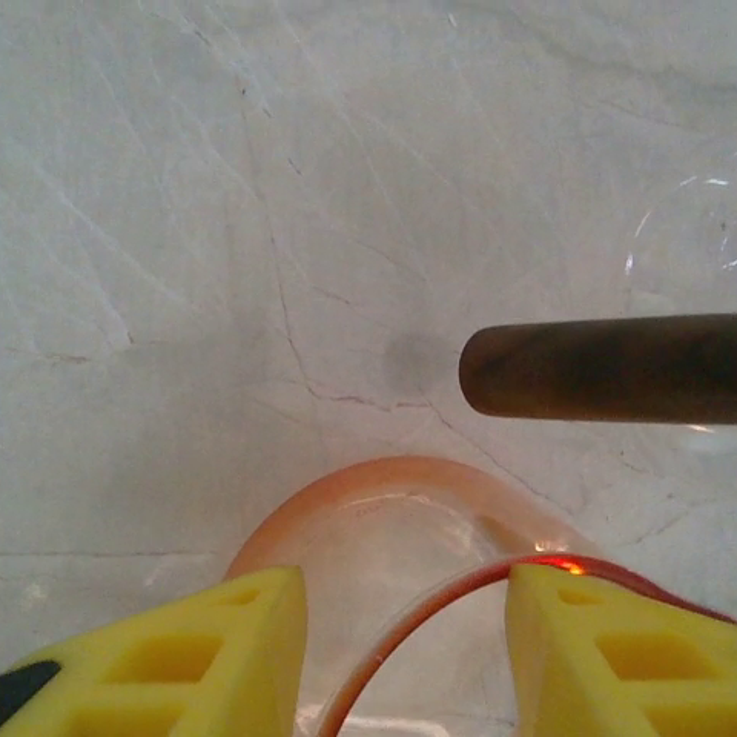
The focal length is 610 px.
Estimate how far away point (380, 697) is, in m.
0.173
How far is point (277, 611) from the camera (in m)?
0.075
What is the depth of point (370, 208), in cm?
16.9
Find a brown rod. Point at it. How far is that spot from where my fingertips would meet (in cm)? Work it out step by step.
Where the fingertips would meet: at (406, 598), depth ≈ 9.3 cm
Brown rod: at (641, 369), depth ≈ 11.1 cm
Ahead = object depth - fingertip depth = 11.1 - 9.3 = 1.8 cm
Right of the fingertips ≈ 4.4 cm
Down from the fingertips ≈ -3.5 cm
Total distance = sqrt(ahead^2 + right^2 + down^2) = sqrt(1.8^2 + 4.4^2 + (-3.5)^2) = 5.9 cm
